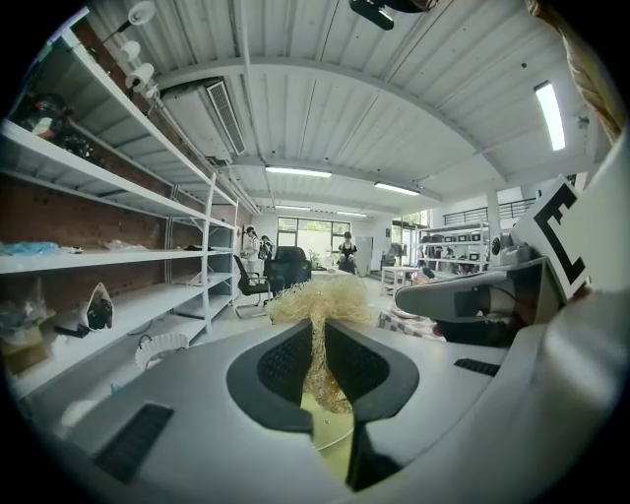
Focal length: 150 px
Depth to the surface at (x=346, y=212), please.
about 4.99 m
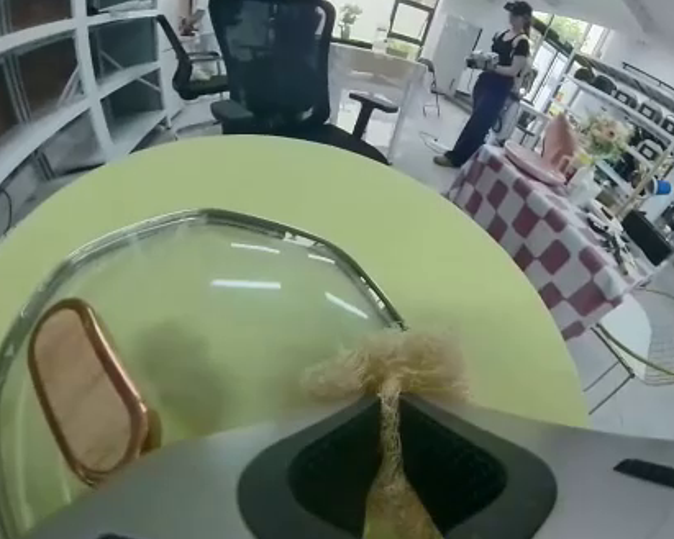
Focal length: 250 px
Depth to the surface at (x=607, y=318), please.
about 0.49 m
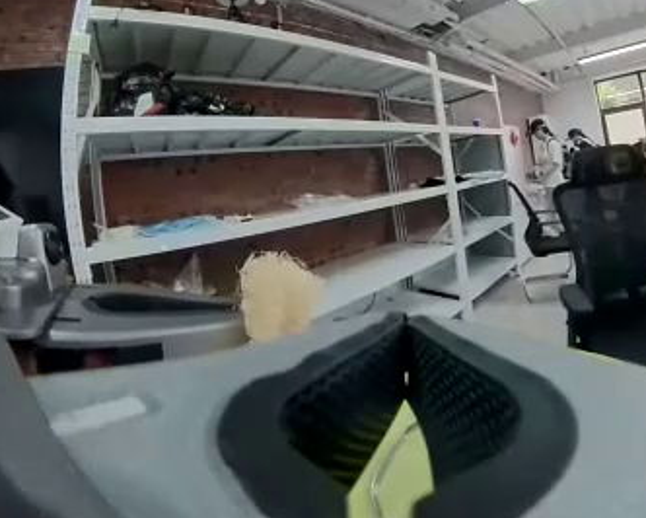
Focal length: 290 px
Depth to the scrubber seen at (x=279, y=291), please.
about 0.16 m
